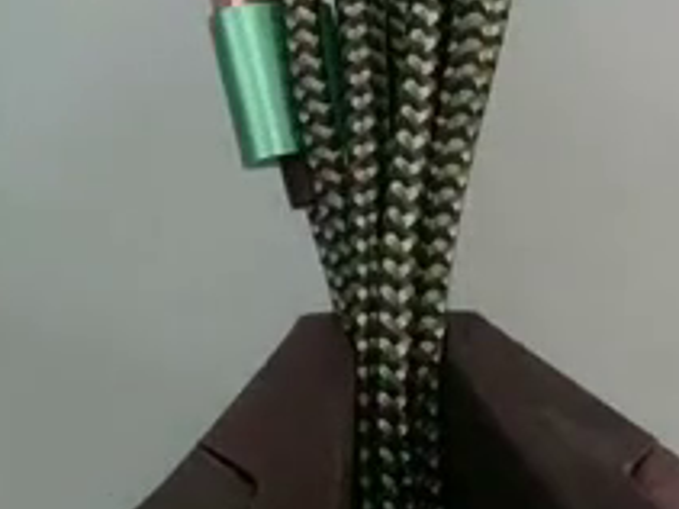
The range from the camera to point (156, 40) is 21.0cm.
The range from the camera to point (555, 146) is 20.5cm.
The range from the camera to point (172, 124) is 20.7cm.
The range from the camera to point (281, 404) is 8.3cm.
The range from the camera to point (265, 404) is 8.3cm.
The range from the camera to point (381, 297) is 10.2cm.
